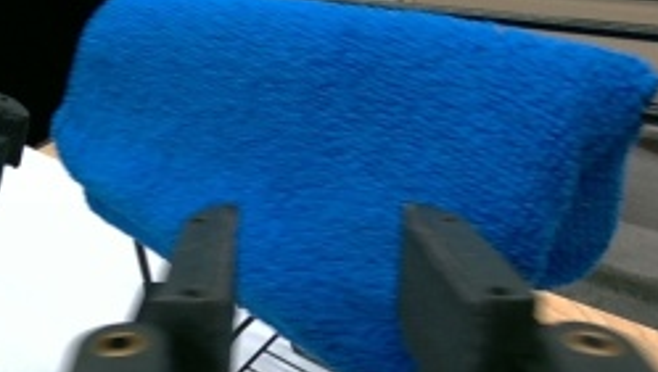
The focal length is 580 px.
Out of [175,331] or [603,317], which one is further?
[603,317]

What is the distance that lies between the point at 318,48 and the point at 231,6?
0.032m

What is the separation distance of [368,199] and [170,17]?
81 mm

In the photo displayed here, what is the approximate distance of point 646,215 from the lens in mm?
1605

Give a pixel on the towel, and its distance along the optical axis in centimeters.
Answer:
[344, 146], 14.1 centimeters

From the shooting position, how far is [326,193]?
14.2 cm

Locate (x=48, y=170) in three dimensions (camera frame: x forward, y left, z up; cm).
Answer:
(63.4, 32.4, 1.9)

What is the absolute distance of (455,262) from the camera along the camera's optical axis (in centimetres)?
7.7

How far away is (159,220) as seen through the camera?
15.9cm

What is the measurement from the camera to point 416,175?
134 mm

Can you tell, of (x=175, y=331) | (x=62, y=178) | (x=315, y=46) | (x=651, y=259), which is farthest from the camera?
(x=651, y=259)

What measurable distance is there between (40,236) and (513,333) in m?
0.546

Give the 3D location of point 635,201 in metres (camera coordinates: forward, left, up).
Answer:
(1.662, -0.832, -0.046)

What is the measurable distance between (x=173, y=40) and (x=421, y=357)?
0.118m

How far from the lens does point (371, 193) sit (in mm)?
137

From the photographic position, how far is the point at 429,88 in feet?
0.443

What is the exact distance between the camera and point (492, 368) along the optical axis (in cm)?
7.0

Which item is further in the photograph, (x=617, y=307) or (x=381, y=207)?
(x=617, y=307)
